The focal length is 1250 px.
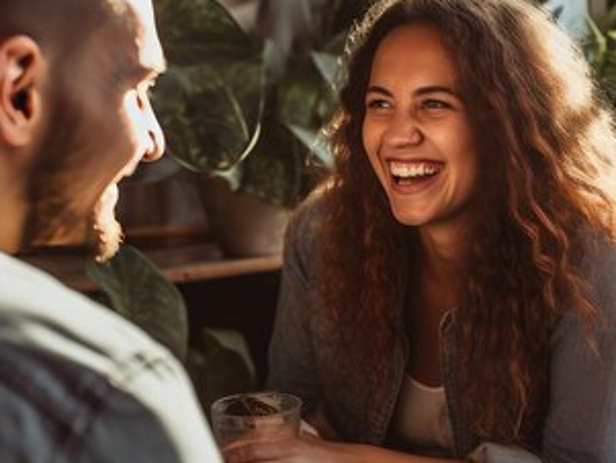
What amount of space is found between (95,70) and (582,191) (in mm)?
1116

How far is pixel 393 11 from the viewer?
6.88 ft

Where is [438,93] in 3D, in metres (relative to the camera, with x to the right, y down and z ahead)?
(0.21, -0.22, 2.01)

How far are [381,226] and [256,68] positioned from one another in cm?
64

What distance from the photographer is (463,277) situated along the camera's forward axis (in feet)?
6.63

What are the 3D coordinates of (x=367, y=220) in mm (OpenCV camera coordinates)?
(102, -19, 2143)

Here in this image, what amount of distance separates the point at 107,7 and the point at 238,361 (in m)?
1.83

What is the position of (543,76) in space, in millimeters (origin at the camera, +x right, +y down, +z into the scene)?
(389, -255, 2038)

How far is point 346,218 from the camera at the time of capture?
2.16 meters

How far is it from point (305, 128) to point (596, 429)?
49.2 inches

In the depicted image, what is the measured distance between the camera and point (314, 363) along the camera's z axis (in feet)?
6.95

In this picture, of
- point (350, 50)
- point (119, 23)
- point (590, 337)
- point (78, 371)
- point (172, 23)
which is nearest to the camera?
point (78, 371)

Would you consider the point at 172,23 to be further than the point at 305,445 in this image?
Yes

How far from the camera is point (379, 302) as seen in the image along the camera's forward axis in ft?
6.65

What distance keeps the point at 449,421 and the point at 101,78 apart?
106 cm

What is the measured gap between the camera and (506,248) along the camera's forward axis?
1.95 m

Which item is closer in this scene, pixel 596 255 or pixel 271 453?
pixel 271 453

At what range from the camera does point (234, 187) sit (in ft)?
8.91

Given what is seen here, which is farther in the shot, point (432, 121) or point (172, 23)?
point (172, 23)

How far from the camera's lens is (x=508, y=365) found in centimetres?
184

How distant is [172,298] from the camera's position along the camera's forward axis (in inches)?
101

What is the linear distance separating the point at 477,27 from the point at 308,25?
1.34 m

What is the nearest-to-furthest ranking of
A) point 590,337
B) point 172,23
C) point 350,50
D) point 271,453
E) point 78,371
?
point 78,371
point 271,453
point 590,337
point 350,50
point 172,23
